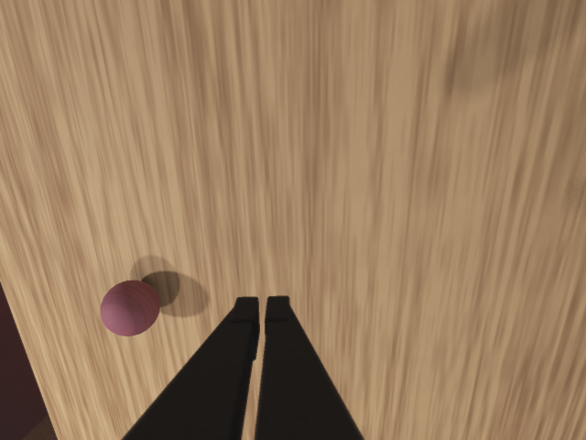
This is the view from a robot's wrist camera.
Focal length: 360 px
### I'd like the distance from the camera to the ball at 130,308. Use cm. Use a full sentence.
In camera coordinates, the ball at 130,308 has a depth of 26.1 cm.

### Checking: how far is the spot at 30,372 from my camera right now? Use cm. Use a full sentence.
Relative to the camera, the spot at 30,372 sits at a depth of 184.5 cm.

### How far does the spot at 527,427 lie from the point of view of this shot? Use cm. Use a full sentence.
The distance from the camera to the spot at 527,427 is 25.6 cm.

